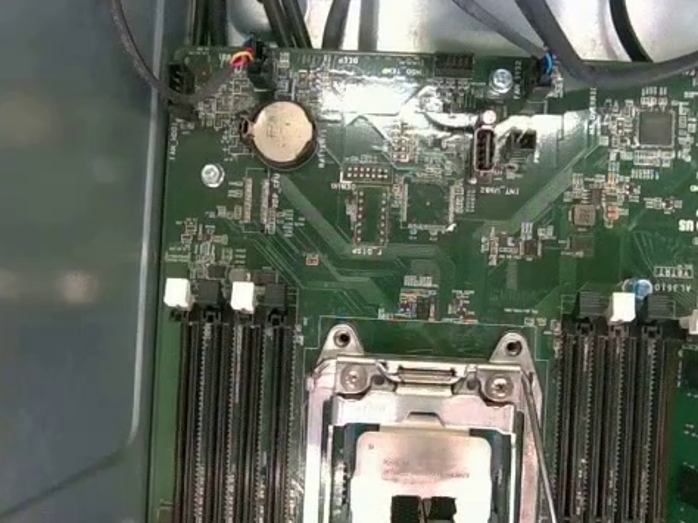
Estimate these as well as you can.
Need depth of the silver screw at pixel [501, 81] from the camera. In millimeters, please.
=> 191 mm.
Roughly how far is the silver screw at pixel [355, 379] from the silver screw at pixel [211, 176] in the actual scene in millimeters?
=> 82 mm.
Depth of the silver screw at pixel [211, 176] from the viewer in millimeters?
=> 193 mm.
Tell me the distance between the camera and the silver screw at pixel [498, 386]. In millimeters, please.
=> 186 mm.
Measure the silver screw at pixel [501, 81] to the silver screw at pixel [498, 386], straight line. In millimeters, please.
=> 99 mm.
